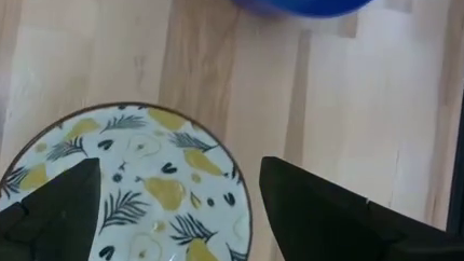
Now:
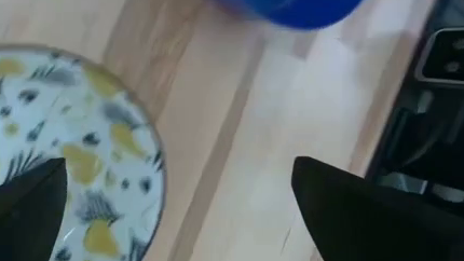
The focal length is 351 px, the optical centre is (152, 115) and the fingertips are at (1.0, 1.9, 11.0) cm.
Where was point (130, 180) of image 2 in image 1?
[215, 197]
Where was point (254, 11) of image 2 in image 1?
[287, 11]
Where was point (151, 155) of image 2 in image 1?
[228, 171]
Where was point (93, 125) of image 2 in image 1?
[168, 156]
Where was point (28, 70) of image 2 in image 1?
[101, 125]
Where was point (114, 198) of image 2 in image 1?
[204, 217]
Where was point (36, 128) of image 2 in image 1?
[118, 171]
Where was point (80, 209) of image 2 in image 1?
[174, 234]
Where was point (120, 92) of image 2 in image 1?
[185, 123]
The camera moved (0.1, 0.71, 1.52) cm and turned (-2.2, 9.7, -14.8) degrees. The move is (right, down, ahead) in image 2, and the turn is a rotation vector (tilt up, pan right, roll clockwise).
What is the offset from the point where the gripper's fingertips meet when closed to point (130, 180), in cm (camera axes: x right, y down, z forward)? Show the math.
In image 1: (215, 197)
Lens distortion: small
Without the rotation = (215, 197) rotated by (2.2, -9.7, 14.8) degrees = (135, 188)
Shift in y = 188 - 180 = 8 px, too small to triangulate
Depth by eye ~ 17.1 cm
Right of the camera = (x - centre x) * depth / focal length = (130 - 152) * 17.1 / 351 = -1.1 cm
Down from the camera = (y - centre y) * depth / focal length = (180 - 115) * 17.1 / 351 = 3.2 cm
From the fingertips = (right, down, depth) - fingertips = (-1.1, 3.2, 17.1) - (1.0, 1.9, 11.0) = (-2.1, 1.3, 6.1) cm
Would closing now pinch that exact spot? no
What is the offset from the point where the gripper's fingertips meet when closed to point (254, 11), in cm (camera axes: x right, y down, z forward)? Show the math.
In image 1: (287, 11)
Lens distortion: small
Without the rotation = (287, 11) rotated by (2.2, -9.7, 14.8) degrees = (246, 31)
Shift in y = 31 - 11 = 20 px
Pixels from centre = 31 - 115 = -84 px
Depth = (focal length * move down - pixels from centre * move ahead) / shift = (351 * 0.71 - (-84) * 1.52) / 20 = (249.21 - (-127.68)) / 20 = 376.89 / 20 = 18.8 cm
Right of the camera = (x - centre x) * depth / focal length = (254 - 152) * 18.8 / 351 = 5.5 cm
Down from the camera = (y - centre y) * depth / focal length = (11 - 115) * 18.8 / 351 = -5.6 cm
From the fingertips = (right, down, depth) - fingertips = (5.5, -5.6, 18.8) - (1.0, 1.9, 11.0) = (4.5, -7.5, 7.8) cm
Would closing now pinch that exact spot? no
